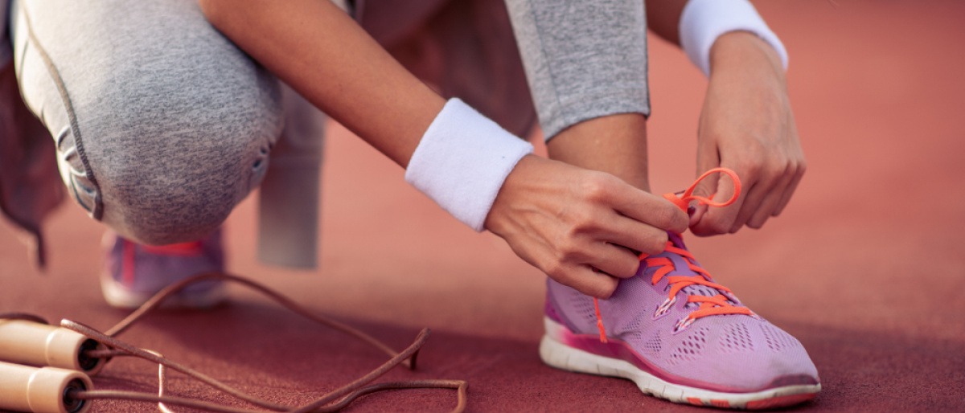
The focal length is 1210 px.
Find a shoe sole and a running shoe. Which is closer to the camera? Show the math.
Shoe sole: pixel (659, 385), depth ≈ 87.6 cm
Running shoe: pixel (161, 272), depth ≈ 126.6 cm
Depths: 87.6 < 126.6
Closer: shoe sole
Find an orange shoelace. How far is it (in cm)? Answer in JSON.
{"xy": [688, 280], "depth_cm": 89.6}
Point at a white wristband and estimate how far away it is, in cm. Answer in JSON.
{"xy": [464, 162], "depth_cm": 87.1}
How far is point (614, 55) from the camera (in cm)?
92.6
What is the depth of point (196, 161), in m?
0.926
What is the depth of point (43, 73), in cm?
94.8
